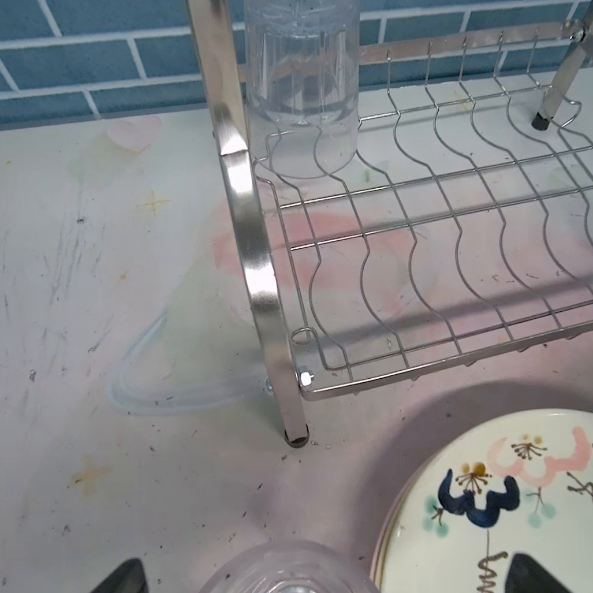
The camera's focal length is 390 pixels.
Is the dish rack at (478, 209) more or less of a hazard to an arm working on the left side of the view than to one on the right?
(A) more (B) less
B
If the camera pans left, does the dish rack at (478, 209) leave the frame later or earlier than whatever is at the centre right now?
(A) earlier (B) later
A
